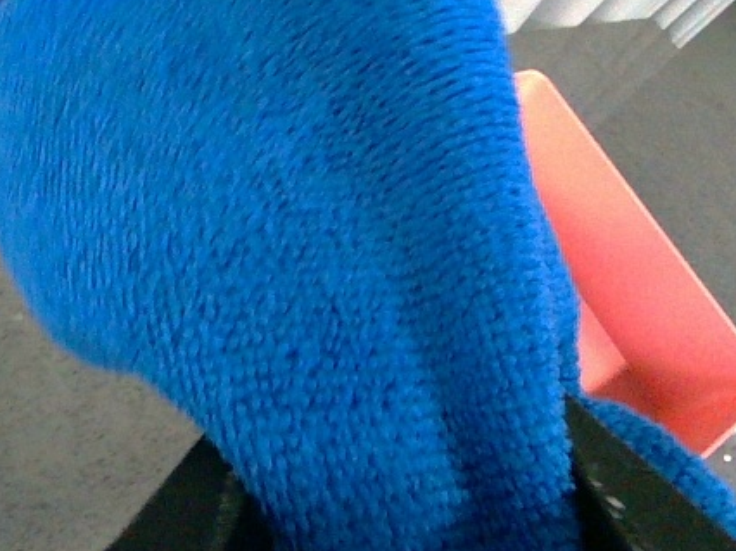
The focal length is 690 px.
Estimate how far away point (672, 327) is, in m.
0.570
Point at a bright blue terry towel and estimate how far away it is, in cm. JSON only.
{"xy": [260, 202], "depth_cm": 8.8}
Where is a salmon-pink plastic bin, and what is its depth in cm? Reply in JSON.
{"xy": [662, 353], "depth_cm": 58.5}
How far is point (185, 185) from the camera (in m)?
0.091
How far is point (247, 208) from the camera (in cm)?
8.8
